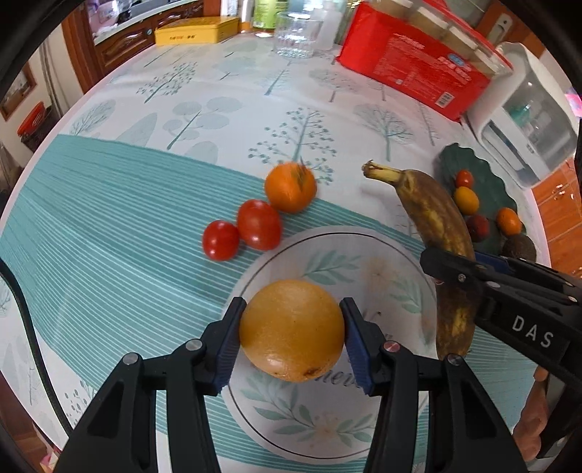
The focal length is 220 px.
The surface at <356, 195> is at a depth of 20.1 cm.
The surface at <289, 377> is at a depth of 8.7 cm.
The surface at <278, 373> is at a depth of 8.7 cm.
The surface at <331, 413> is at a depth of 13.2 cm.
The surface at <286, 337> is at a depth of 8.5 cm.
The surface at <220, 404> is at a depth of 12.4 cm.
